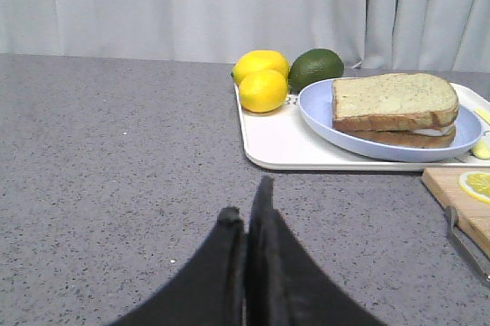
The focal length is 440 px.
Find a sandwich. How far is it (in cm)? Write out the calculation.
Position in the image: (409, 110)
Endpoints: (332, 110), (458, 110)
Size in the image = 458 - 332 = 126 px
Physical size ≈ 13.8 cm
Distance = focal length × physical size / size in the image = 440 × 13.8 / 126 = 48.2 cm
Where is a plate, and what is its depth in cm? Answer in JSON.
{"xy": [314, 98], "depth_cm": 60.1}
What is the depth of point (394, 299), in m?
0.325
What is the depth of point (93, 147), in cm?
48.9
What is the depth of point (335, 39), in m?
0.794
